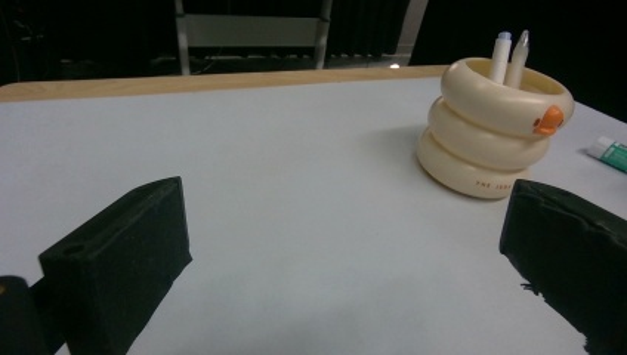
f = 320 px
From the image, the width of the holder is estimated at 10 cm.
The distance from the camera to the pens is 28 cm.
